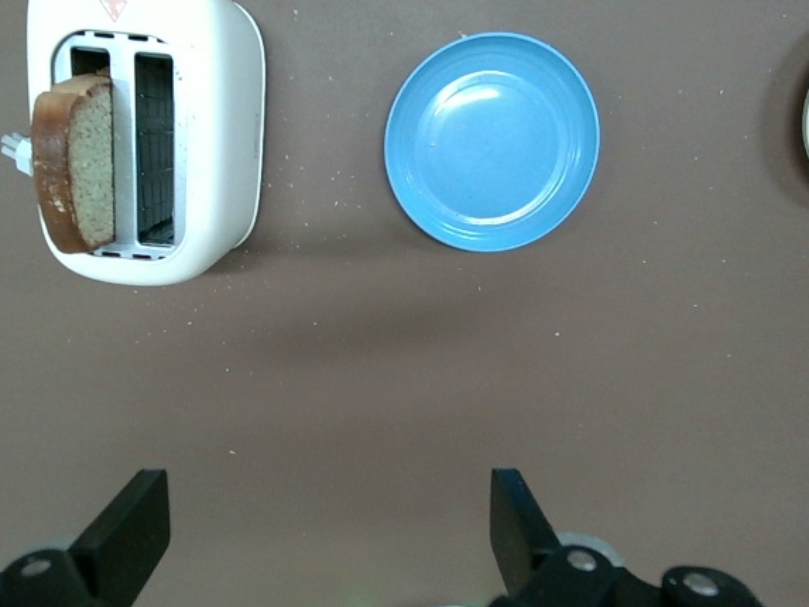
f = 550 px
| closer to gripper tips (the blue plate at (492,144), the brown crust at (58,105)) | The brown crust. |
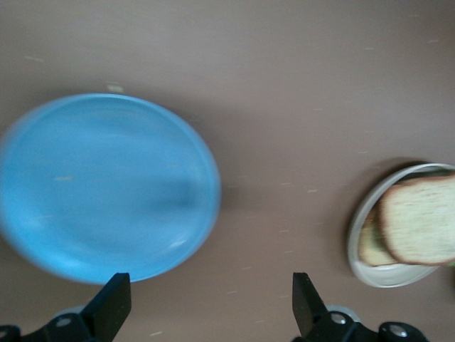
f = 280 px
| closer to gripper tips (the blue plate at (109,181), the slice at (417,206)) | The blue plate. |
